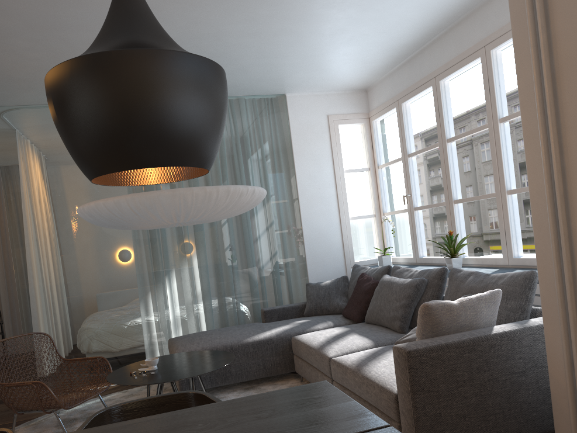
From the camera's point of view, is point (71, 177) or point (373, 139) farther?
point (373, 139)

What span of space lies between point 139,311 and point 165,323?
0.29m

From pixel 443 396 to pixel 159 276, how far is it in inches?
137

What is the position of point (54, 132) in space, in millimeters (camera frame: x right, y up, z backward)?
(-2251, 798, -5049)

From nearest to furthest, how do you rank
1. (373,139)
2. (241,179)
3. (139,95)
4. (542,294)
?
1. (139,95)
2. (542,294)
3. (241,179)
4. (373,139)

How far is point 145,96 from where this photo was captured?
3.48ft

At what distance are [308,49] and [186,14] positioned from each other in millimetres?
1255

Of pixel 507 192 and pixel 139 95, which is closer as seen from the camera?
pixel 139 95

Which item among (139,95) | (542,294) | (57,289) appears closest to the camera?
(139,95)

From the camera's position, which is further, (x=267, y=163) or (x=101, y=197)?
(x=267, y=163)

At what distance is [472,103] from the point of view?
89.4 ft

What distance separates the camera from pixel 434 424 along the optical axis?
235 centimetres

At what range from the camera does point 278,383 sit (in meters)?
4.34

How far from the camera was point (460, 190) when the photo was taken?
117 ft

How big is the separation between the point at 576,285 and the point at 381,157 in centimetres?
3830

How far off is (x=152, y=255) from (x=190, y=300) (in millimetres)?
601

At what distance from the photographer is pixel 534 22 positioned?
7.13 ft

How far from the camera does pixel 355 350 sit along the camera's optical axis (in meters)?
3.49

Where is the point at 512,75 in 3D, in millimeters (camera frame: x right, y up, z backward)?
(10904, 6833, -25692)

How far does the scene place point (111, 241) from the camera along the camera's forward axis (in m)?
5.11

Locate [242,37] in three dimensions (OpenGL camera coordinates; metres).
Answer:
(-0.35, 1.36, -4.03)

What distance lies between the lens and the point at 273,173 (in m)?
5.60

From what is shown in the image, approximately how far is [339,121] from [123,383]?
378 cm
